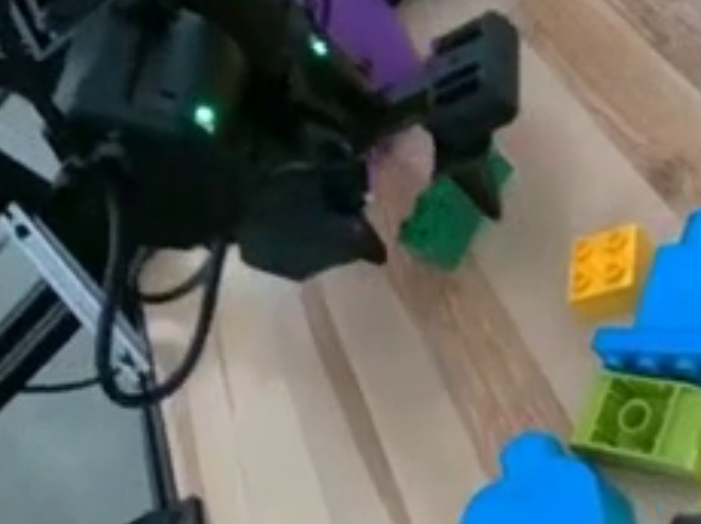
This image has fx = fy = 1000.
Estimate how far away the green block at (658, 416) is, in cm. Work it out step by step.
Actual size ≈ 3.6 cm
Opposite edges: (646, 471), (666, 382)
Apparent size = √((666 - 646)² + (471 - 382)²) = 91 px
Depth = focal length × actual size / apparent size = 1000 × 3.6 / 91 = 39.6 cm
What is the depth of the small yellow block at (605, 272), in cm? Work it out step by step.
Actual size ≈ 4.1 cm
Opposite edges: (593, 317), (619, 226)
Apparent size = √((619 - 593)² + (317 - 226)²) = 95 px
Depth = focal length × actual size / apparent size = 1000 × 4.1 / 95 = 43.2 cm
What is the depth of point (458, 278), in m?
0.519
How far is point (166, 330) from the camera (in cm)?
70.0
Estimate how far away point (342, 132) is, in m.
0.431
